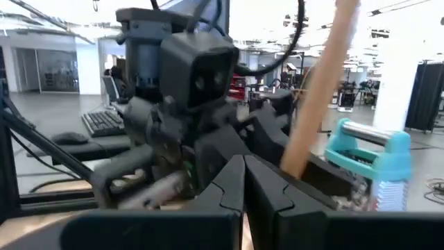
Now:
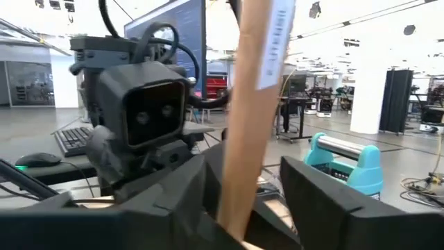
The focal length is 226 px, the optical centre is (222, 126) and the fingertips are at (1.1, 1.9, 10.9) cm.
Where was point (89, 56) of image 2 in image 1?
[135, 26]
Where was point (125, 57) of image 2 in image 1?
[169, 30]
